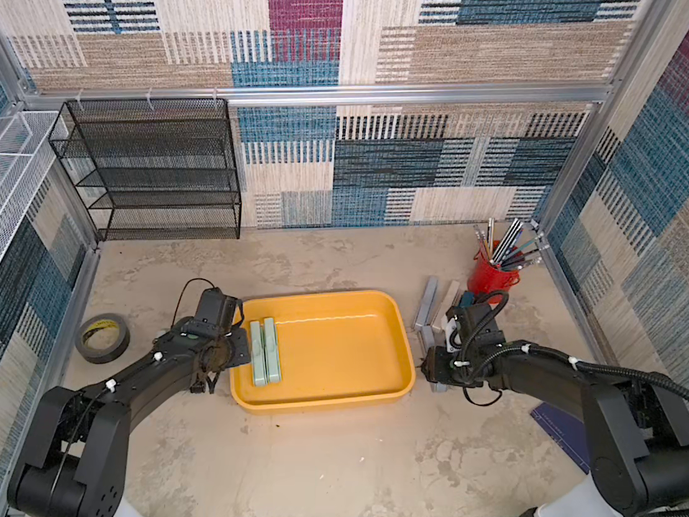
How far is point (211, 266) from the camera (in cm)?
116.8
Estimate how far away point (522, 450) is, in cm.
87.2
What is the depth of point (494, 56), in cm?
92.2
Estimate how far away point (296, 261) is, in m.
1.174
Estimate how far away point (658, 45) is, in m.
0.868
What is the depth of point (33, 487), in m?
0.457
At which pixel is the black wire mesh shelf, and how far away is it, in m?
(139, 168), 1.110 m
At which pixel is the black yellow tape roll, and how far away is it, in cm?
(101, 340), 103.1 cm
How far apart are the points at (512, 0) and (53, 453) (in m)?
0.990
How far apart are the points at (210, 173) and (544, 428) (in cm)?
89.6
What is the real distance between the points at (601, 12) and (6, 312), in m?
1.246
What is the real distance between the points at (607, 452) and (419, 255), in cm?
74.9
